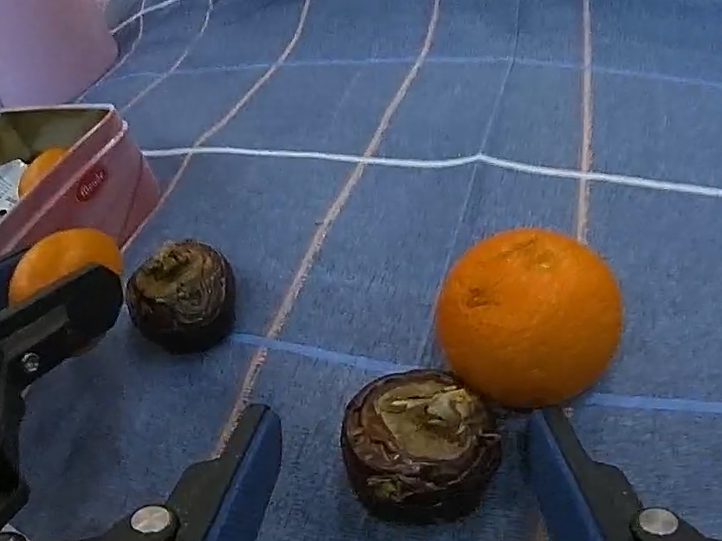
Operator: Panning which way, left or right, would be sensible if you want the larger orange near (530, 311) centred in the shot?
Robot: Right
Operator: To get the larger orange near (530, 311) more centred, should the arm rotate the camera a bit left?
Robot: No
